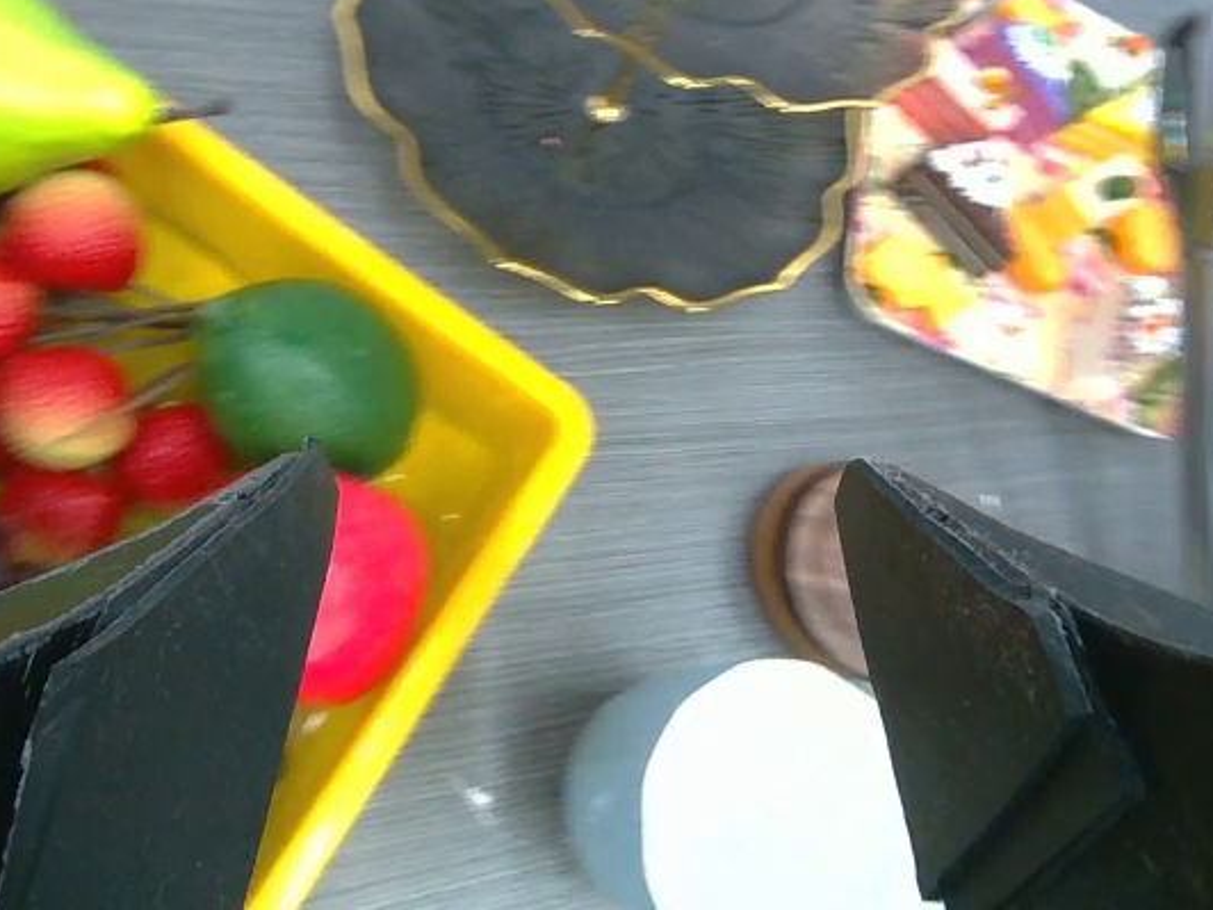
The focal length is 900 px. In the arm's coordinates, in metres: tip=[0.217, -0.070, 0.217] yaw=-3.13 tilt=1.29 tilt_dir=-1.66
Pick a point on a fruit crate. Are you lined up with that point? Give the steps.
Fruit crate: at (505, 432)
Spot straight below the gripper: (439, 601)
Offset right in the picture ~ 0.025 m
Offset up in the picture ~ 0.067 m
Picture right, in the arm's axes = (cos(yaw), sin(yaw)) = (cos(-3.13), sin(-3.13)) = (-1.000, -0.012)
Picture up, in the arm's axes = (-sin(yaw), cos(yaw)) = (0.012, -1.000)
Move = offset right * picture right + offset up * picture up = 0.025 * (-1.000, -0.012) + 0.067 * (0.012, -1.000) = (-0.024, -0.067) m
New position = tip + move = (0.217, -0.070) + (-0.024, -0.067) = (0.193, -0.137) m
Distance to move = sqrt((-0.024)**2 + (-0.067)**2) = 0.071 m
Lined up (within 0.02 m)? 0.071 >= 0.02, so no
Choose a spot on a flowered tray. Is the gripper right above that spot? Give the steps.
Flowered tray: at (1011, 238)
Spot straight below the gripper: (439, 601)
Offset right in the picture ~ 0.289 m
Offset up in the picture ~ 0.200 m
Picture right, in the arm's axes = (cos(yaw), sin(yaw)) = (cos(-3.13), sin(-3.13)) = (-1.000, -0.012)
Picture up, in the arm's axes = (-sin(yaw), cos(yaw)) = (0.012, -1.000)
Move = offset right * picture right + offset up * picture up = 0.289 * (-1.000, -0.012) + 0.200 * (0.012, -1.000) = (-0.287, -0.203) m
New position = tip + move = (0.217, -0.070) + (-0.287, -0.203) = (-0.070, -0.273) m
Distance to move = sqrt((-0.287)**2 + (-0.203)**2) = 0.352 m
Lined up (within 0.02 m)? 0.352 >= 0.02, so no
